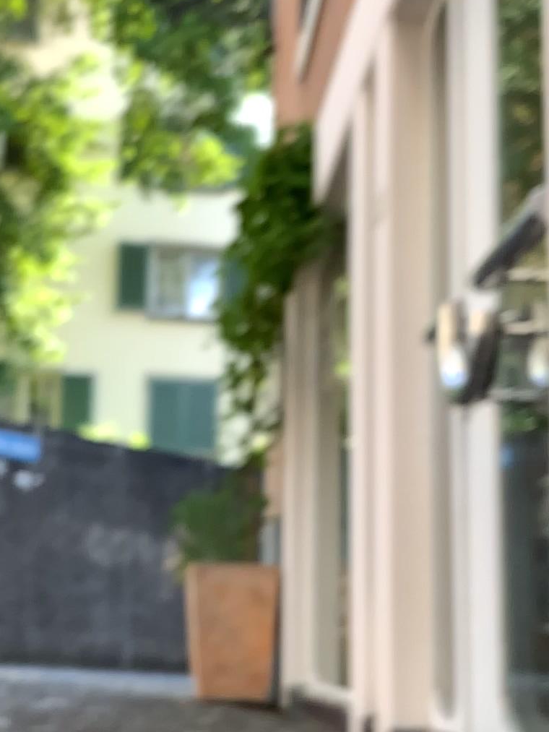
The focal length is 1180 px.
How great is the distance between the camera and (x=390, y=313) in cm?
326

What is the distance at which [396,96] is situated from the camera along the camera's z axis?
335 centimetres

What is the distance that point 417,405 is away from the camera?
10.0 feet

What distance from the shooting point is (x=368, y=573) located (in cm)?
317

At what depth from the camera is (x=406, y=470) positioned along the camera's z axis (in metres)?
3.07
